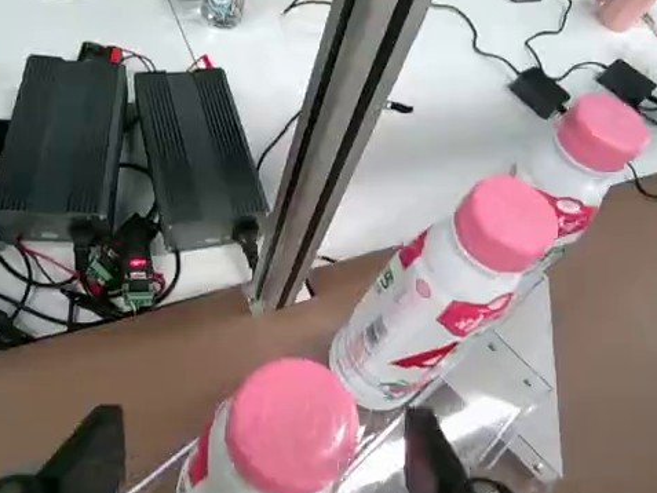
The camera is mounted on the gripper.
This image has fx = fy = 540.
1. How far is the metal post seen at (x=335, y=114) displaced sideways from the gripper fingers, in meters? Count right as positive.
+0.031
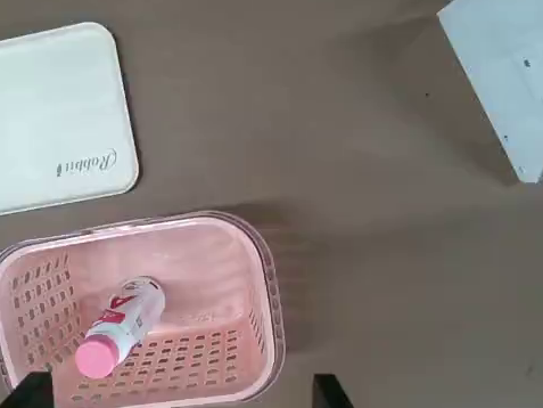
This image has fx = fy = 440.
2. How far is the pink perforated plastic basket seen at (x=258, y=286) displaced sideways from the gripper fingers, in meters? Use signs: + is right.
+0.052
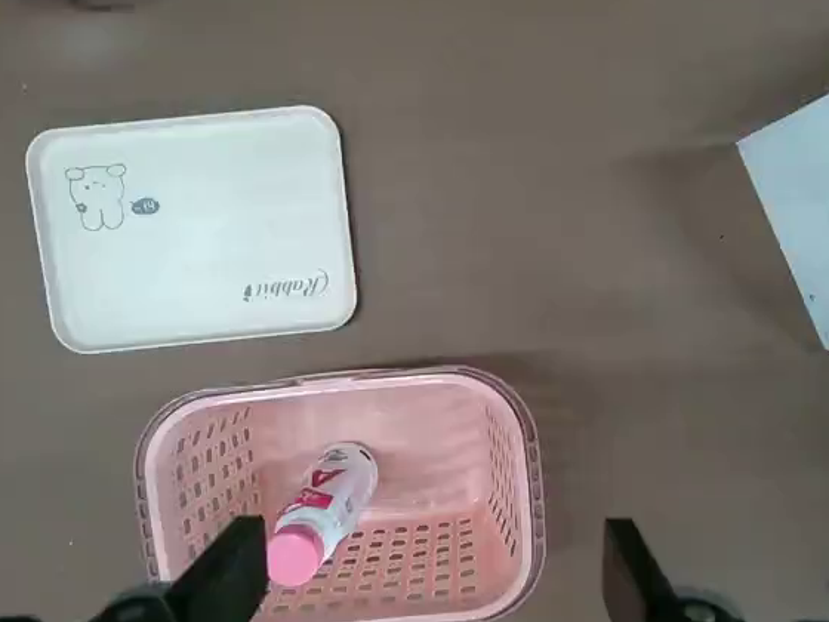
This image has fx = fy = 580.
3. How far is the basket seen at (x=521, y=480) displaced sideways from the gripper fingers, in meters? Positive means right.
+0.043
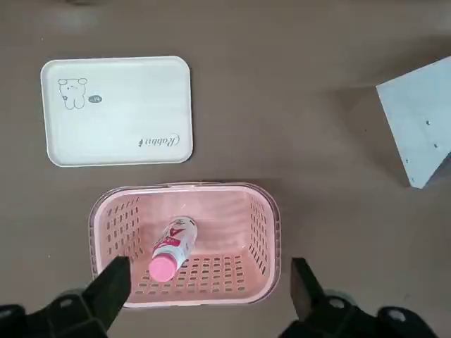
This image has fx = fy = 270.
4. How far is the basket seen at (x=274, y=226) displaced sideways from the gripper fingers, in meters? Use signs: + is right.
+0.078
